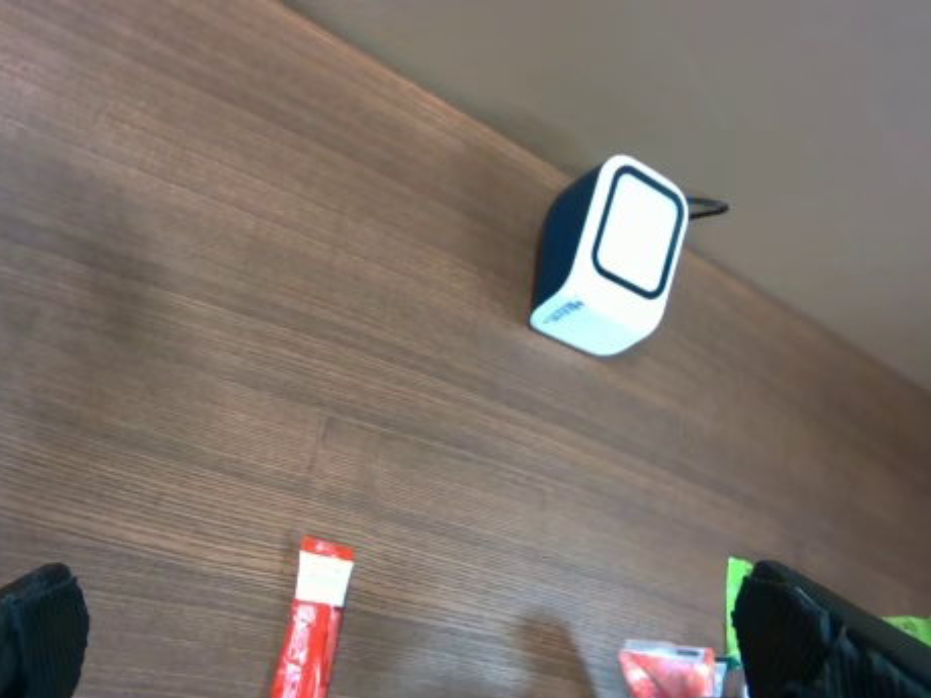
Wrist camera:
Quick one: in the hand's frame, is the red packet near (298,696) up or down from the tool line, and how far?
The gripper should go 232 millimeters down.
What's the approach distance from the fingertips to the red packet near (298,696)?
Close to 158 millimeters.
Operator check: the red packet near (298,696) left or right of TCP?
The answer is left.
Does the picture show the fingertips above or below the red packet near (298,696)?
The fingertips appear above the red packet near (298,696) in the picture.
